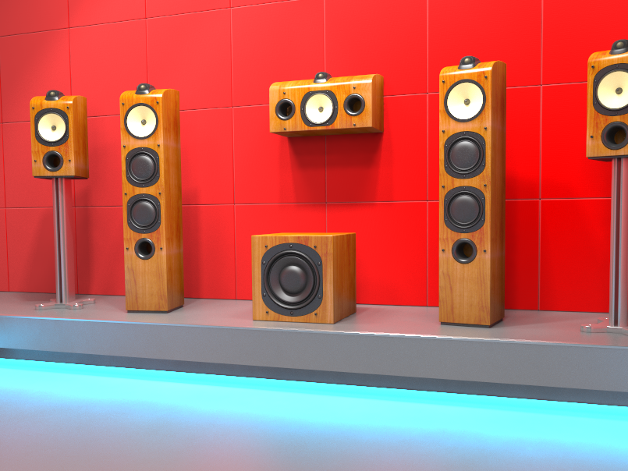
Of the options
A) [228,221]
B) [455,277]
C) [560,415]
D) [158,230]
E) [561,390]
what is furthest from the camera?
[228,221]

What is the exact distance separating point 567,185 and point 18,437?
2404 millimetres

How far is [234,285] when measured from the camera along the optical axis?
11.8 ft

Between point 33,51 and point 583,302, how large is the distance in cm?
323

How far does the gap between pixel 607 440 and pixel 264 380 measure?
1355mm

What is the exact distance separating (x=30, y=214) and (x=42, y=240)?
0.56ft

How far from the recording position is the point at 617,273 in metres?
2.57

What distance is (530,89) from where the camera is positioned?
3.11 m

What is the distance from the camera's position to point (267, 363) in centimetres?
270

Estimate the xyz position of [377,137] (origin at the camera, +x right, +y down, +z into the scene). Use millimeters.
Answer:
(302, -468, 3339)

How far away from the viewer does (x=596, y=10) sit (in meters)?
3.01

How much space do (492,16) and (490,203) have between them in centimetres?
100

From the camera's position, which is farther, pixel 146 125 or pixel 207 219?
pixel 207 219

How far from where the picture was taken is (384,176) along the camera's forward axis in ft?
10.9

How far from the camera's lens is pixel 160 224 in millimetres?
3132

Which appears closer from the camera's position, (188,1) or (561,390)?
(561,390)

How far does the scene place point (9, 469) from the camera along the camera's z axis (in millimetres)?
1882

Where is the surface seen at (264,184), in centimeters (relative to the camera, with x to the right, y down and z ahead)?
(-25, -26, 353)

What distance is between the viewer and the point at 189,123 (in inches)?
144

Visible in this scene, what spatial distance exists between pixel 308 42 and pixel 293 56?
0.10 meters

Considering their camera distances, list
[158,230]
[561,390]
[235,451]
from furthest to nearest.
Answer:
[158,230]
[561,390]
[235,451]

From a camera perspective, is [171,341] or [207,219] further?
[207,219]

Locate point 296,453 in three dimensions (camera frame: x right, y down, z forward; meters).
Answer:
(-0.05, 0.64, 2.00)
